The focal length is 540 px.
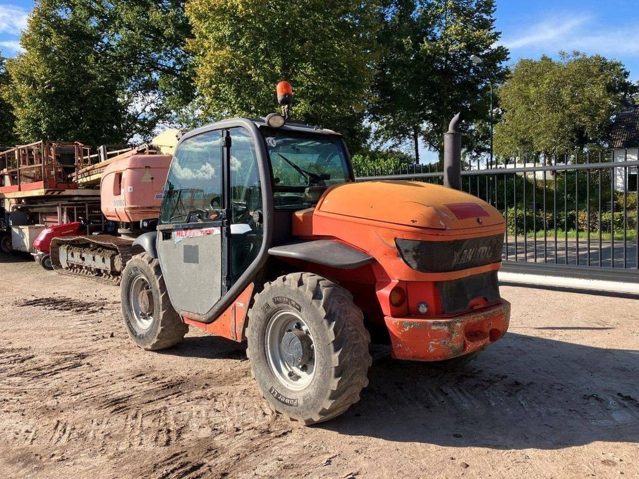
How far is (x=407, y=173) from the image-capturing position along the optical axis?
10.0 m

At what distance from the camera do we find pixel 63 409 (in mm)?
4098

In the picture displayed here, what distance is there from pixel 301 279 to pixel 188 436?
4.19 ft

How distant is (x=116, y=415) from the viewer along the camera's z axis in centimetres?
395

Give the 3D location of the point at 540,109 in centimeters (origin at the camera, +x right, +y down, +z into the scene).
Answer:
(1288, -757, 3161)

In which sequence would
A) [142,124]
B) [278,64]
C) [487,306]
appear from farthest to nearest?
[142,124] > [278,64] > [487,306]

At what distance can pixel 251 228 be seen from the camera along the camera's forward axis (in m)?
4.14

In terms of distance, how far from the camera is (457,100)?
30.8 meters

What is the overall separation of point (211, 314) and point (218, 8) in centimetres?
1127

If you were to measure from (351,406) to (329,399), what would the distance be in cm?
66

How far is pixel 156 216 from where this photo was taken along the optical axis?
31.3 ft

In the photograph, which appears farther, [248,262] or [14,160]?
[14,160]

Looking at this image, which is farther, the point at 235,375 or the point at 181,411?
the point at 235,375

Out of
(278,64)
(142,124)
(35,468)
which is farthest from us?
(142,124)

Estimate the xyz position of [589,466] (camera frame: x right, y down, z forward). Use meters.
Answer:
(1.53, 1.29, 3.09)

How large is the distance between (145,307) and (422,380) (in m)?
2.85

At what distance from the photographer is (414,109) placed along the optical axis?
30.5m

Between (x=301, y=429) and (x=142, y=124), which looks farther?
(x=142, y=124)

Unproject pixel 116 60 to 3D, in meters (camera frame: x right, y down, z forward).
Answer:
(-9.49, -8.38, 25.38)

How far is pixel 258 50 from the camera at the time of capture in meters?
13.6

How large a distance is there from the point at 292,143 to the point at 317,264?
1.09 m

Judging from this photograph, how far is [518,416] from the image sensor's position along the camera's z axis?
3.78 m

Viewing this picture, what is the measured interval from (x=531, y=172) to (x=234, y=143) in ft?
18.7
